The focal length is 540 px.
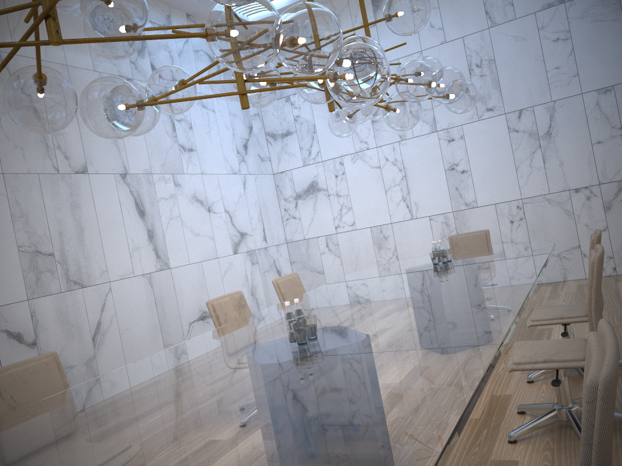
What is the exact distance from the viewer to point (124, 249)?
6364mm

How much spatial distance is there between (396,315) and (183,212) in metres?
4.97

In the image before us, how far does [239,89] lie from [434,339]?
4.95 ft

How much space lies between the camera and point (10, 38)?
5.53 metres

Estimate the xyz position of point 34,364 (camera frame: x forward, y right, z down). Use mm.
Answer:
(2927, -1500, 718)

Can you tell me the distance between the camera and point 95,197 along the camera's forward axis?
20.1 feet

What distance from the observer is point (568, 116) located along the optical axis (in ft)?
24.2

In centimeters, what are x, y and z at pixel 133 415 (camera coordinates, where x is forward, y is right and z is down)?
(201, -66, 68)

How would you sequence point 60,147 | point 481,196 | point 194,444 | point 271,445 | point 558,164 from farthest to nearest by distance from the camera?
point 481,196
point 558,164
point 60,147
point 194,444
point 271,445

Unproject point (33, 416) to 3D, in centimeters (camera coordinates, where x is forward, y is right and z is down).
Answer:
(230, -118, 78)

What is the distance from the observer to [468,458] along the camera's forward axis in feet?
9.65

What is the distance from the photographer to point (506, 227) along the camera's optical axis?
7878 millimetres

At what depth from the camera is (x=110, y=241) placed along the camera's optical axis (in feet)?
20.4

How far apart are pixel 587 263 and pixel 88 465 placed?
7.37 meters

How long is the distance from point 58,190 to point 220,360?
3911mm

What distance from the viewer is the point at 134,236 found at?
6.54 m

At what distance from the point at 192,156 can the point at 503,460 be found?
6058 mm

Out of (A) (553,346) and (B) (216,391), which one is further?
(A) (553,346)

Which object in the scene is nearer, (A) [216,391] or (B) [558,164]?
(A) [216,391]

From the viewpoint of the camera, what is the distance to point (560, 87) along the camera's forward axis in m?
7.38

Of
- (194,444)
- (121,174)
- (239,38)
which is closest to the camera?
(194,444)

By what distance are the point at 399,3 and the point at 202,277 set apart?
519 centimetres
